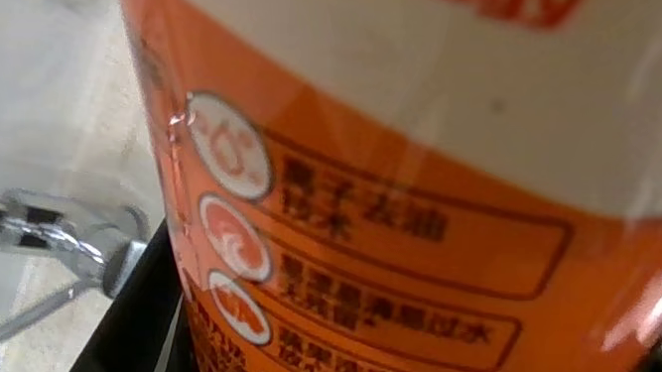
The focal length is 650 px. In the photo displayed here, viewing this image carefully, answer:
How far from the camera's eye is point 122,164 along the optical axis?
21.27 inches

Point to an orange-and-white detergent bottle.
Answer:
(413, 183)

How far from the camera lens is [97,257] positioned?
451 mm

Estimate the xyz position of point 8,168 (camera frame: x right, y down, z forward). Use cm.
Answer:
(-24.7, -1.4, 47.9)

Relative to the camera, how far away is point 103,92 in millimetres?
519

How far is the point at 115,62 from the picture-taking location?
20.39 inches

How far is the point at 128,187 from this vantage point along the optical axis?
0.55 meters

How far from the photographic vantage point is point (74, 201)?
0.50m

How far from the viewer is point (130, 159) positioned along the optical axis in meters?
0.55

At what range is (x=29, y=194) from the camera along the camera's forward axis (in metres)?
0.47
